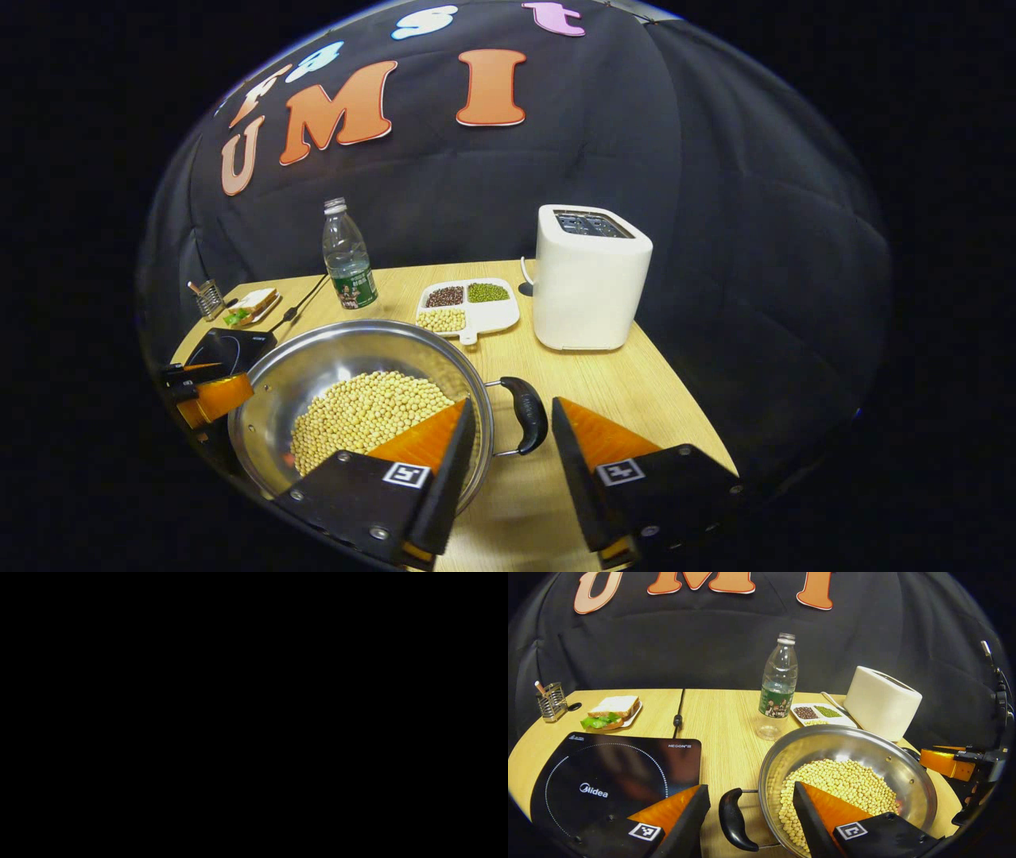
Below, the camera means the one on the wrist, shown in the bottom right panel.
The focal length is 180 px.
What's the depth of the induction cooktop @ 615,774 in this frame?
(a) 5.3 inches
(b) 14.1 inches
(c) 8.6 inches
(a) 5.3 inches

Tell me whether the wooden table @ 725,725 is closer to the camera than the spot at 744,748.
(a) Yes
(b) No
(b) No

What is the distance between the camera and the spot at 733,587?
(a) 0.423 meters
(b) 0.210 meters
(a) 0.423 meters

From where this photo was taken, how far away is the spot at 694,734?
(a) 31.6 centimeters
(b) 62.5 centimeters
(a) 31.6 centimeters

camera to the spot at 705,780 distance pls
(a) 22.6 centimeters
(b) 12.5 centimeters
(a) 22.6 centimeters

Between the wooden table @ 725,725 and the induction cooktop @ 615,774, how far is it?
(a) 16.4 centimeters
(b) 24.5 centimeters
(b) 24.5 centimeters

